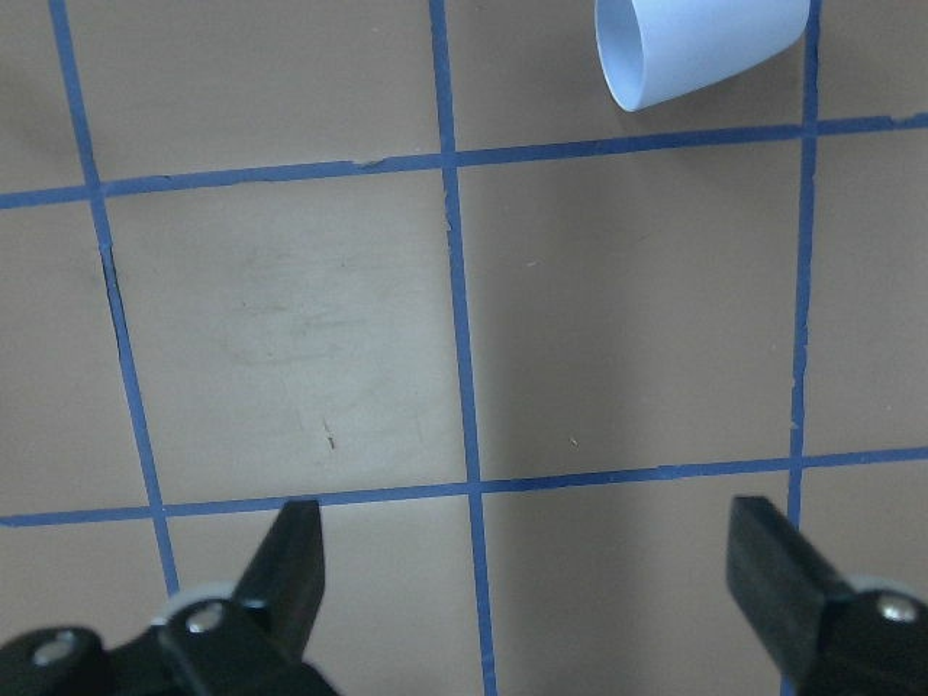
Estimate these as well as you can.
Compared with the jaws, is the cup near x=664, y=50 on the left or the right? For the cup near x=664, y=50, it's right.
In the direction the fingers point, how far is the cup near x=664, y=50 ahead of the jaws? About 24.5 centimetres along the axis.
